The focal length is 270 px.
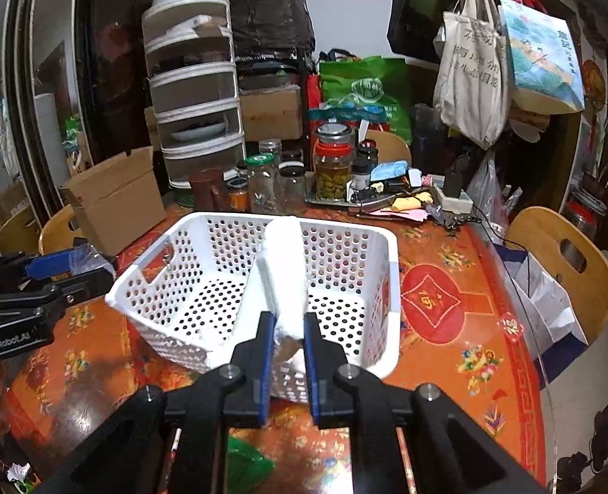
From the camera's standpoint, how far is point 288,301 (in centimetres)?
12.2

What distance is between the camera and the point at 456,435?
4.7cm

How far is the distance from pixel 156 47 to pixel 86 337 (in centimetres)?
65.0

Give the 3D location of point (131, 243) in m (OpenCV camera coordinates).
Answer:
(-0.414, -0.010, 0.538)

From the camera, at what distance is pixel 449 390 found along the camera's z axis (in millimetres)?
259

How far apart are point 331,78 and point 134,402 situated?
1.195 meters

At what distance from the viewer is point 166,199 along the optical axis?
2.438 feet

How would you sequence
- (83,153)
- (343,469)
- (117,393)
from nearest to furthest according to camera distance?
(343,469), (117,393), (83,153)

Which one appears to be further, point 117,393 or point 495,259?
point 495,259

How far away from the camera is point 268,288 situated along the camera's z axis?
13.3cm

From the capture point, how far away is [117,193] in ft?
1.555

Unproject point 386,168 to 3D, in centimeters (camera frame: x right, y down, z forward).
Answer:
(21.3, -20.1, 63.2)

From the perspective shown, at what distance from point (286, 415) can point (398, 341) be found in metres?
0.160

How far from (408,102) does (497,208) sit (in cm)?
57.2

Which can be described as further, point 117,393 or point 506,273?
point 506,273

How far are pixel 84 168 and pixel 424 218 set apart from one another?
1998 millimetres

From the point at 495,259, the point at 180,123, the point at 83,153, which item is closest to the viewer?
the point at 495,259

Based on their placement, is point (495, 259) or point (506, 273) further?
point (495, 259)

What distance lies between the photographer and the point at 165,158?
0.627m

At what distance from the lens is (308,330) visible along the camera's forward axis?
0.340 feet

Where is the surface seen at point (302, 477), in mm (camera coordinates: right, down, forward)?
(4, 233, 192)

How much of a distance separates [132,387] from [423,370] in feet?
1.264

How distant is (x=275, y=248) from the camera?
0.138 m
